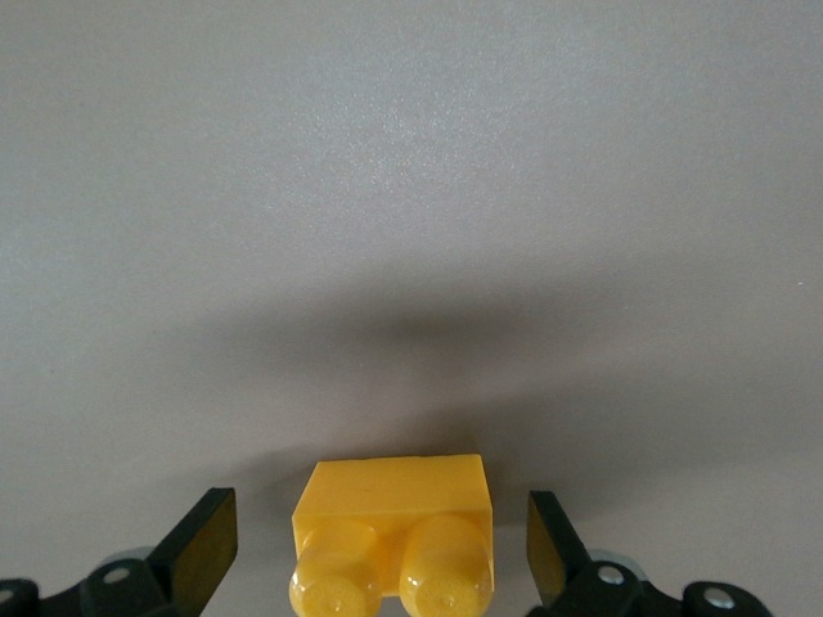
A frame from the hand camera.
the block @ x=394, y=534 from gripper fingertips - 1.3 centimeters
